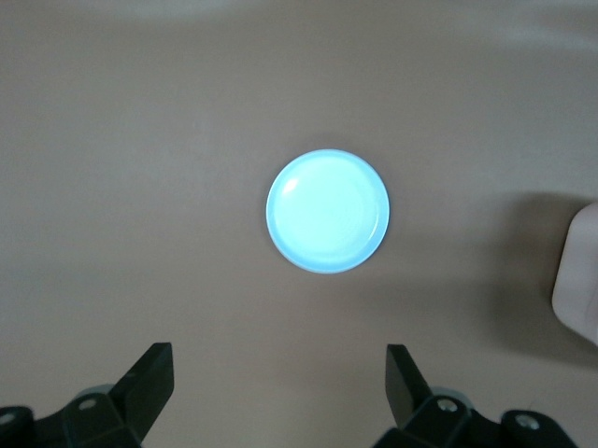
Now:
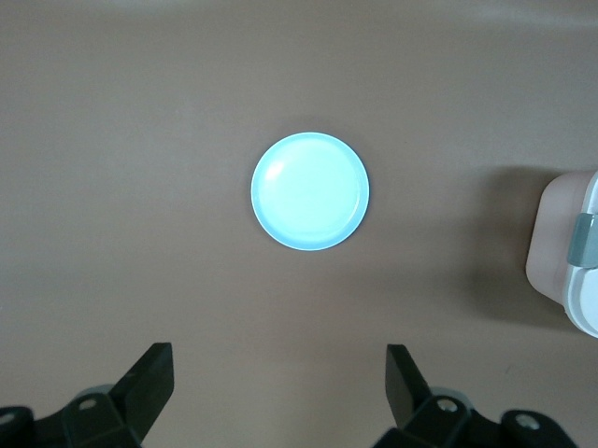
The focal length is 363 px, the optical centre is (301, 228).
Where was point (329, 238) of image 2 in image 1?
[345, 260]
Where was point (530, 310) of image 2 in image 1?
[555, 344]
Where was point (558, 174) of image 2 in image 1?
[589, 202]
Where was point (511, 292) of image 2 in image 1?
[535, 325]
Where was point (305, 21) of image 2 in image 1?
[328, 37]
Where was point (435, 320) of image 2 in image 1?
[454, 351]
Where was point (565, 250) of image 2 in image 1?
[596, 284]
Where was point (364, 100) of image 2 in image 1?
[387, 119]
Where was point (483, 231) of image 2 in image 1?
[507, 259]
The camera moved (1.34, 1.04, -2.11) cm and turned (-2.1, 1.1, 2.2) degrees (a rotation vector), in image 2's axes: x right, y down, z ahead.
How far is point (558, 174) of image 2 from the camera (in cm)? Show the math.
Match in image 1: (589, 202)
Lens distortion: small
Without the rotation = (589, 202) rotated by (2.1, -1.1, -2.2) degrees = (577, 178)
Disparity in x = 577 - 558 = 19 px
Pixels from centre = 577 - 301 = 276 px
Depth = (focal length × move right - pixels from centre × move ahead) / disparity = (363 × 1.34 - 276 × (-2.11)) / 19 = (486.42 - (-582.36)) / 19 = 1068.78 / 19 = 56.3 cm
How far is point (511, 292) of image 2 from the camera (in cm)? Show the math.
Match in image 1: (535, 325)
Lens distortion: small
Without the rotation = (535, 325) rotated by (2.1, -1.1, -2.2) degrees = (527, 301)
Disparity in x = 527 - 511 = 16 px
Pixels from centre = 527 - 301 = 226 px
Depth = (focal length × move right - pixels from centre × move ahead) / disparity = (363 × 1.34 - 226 × (-2.11)) / 16 = (486.42 - (-476.86)) / 16 = 963.28 / 16 = 60.2 cm
